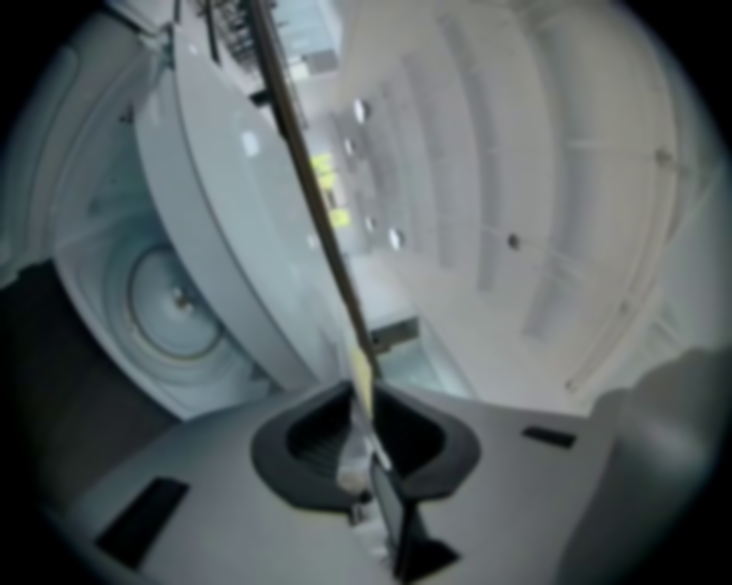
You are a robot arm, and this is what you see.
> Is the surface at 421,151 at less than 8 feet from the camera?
No
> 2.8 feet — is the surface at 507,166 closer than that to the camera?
No
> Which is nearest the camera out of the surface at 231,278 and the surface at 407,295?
The surface at 231,278
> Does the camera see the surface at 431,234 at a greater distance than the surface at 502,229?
Yes
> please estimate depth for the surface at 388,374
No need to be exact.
~15 feet
